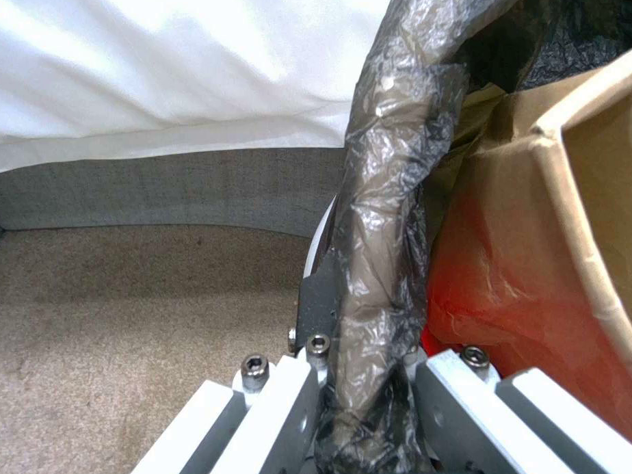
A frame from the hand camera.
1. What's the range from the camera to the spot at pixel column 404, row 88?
around 4.1 in
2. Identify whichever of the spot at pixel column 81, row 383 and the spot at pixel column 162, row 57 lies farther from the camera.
the spot at pixel column 81, row 383
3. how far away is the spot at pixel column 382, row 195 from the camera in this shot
around 4.0 in
